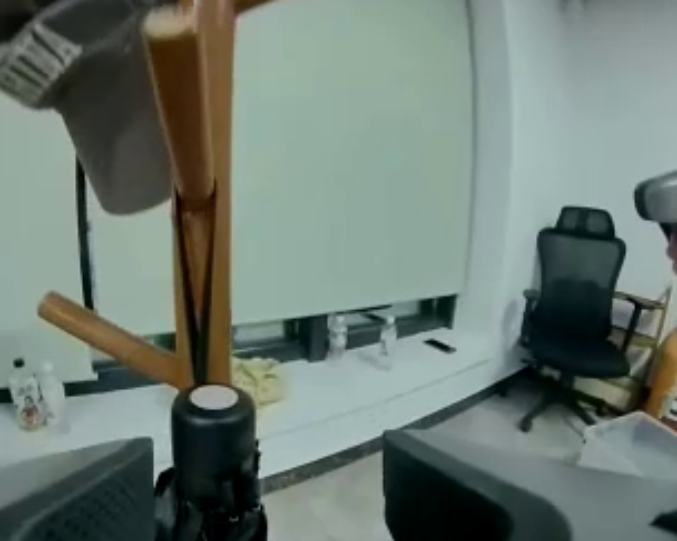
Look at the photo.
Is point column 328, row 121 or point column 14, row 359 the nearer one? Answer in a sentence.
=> Between point column 328, row 121 and point column 14, row 359, the one closer to the camera is point column 14, row 359.
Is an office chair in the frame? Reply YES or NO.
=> YES
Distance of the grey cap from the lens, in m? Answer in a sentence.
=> The grey cap appears at a camera distance of 0.11 metres.
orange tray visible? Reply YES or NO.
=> NO
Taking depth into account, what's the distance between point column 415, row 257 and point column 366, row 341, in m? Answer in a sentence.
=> The estimated distance from point column 366, row 341 to point column 415, row 257 is 0.47 metres.
